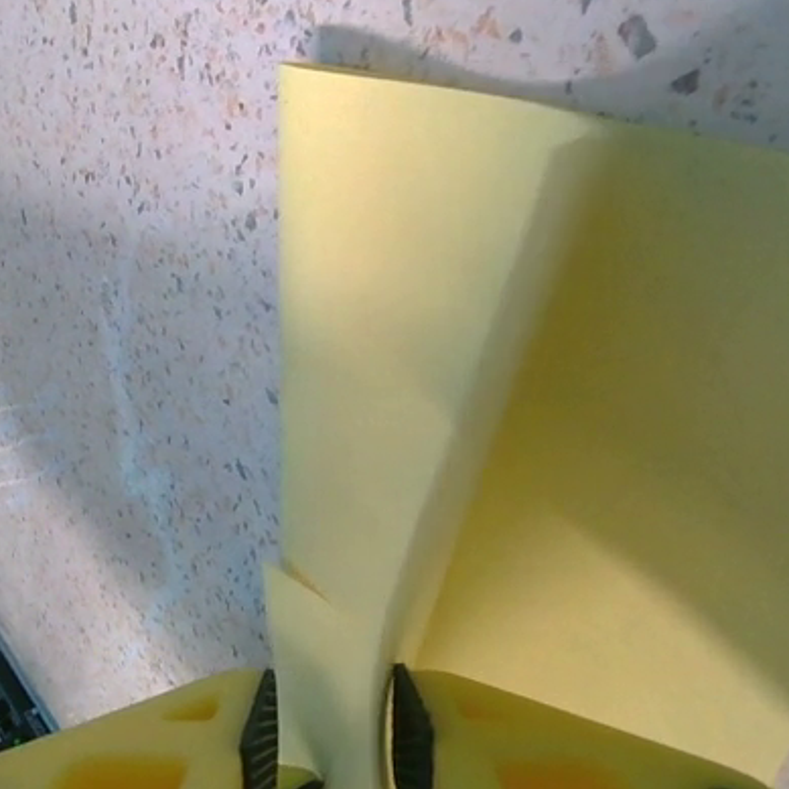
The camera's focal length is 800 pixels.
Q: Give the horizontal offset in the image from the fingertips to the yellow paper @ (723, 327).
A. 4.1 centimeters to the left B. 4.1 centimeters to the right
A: B.
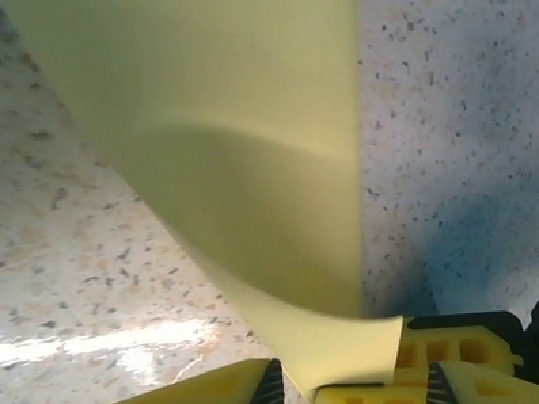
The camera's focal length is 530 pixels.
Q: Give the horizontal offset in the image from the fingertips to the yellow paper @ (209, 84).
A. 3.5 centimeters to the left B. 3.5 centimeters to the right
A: A.
